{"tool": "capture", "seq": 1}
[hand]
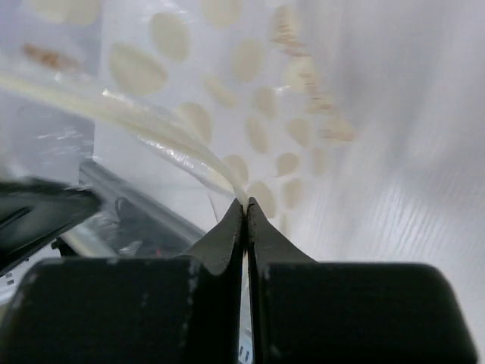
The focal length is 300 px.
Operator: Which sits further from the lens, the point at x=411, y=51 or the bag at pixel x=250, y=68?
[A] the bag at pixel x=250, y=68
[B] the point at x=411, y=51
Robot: [A]
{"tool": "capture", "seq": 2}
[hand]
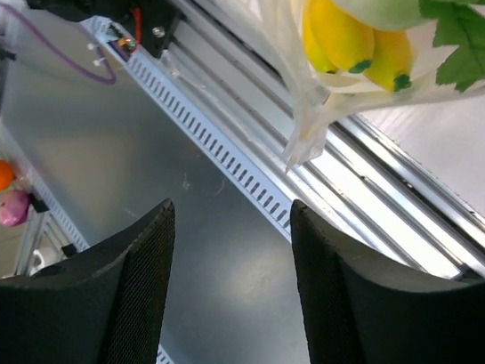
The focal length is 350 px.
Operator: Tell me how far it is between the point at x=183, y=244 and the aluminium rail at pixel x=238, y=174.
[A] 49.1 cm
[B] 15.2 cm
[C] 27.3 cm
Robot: [B]
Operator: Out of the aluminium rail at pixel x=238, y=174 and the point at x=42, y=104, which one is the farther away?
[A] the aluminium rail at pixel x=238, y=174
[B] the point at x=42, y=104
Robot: [B]
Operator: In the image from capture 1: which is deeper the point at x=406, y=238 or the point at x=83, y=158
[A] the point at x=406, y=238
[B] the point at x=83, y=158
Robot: [B]
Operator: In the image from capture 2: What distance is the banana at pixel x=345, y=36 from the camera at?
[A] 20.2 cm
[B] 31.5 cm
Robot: [A]
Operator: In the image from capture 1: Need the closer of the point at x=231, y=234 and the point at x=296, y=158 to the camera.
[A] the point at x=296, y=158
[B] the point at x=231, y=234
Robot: [B]
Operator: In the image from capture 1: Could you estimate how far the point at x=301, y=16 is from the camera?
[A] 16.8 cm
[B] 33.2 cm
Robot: [B]
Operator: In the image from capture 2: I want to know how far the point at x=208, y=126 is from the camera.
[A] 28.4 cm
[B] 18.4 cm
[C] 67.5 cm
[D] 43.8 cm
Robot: [D]
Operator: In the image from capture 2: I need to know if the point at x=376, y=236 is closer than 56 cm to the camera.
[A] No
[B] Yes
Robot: [B]
